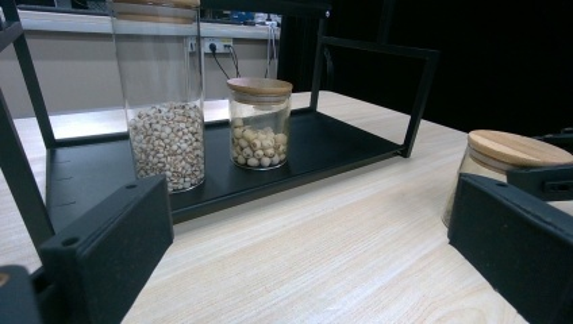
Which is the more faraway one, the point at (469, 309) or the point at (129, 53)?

The point at (129, 53) is more distant.

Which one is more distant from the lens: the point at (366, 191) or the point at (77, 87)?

The point at (77, 87).

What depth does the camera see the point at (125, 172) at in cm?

Close to 30.3 cm.

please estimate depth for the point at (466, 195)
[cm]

I'd estimate 8.8 cm.

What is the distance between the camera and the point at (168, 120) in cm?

That's 23.9 cm.

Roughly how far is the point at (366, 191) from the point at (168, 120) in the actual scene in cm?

About 21.3 cm apart.

